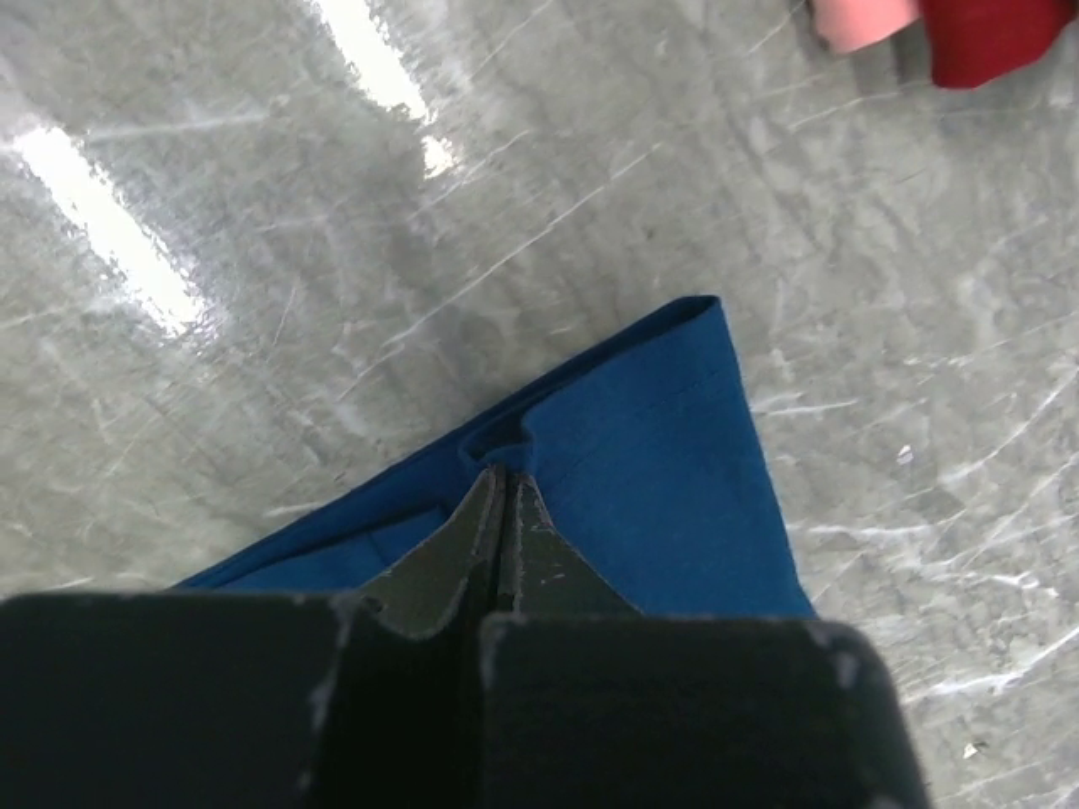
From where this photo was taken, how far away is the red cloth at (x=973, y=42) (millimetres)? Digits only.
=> 147
